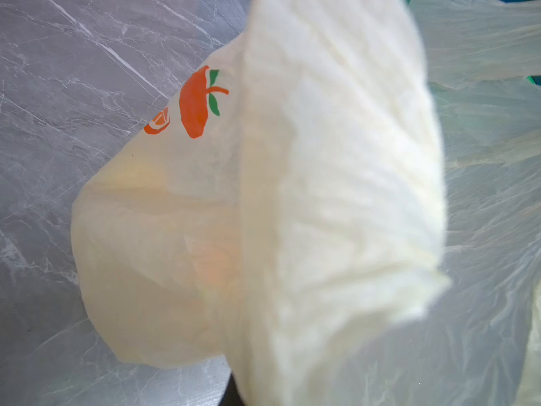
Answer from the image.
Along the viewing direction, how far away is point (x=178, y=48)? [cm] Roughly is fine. about 32 cm
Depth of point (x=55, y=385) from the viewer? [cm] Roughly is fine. about 18 cm
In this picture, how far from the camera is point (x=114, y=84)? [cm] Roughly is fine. about 27 cm
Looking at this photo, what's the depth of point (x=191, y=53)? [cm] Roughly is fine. about 32 cm
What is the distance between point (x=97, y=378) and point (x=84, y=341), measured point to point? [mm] about 31 mm
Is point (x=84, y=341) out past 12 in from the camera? no
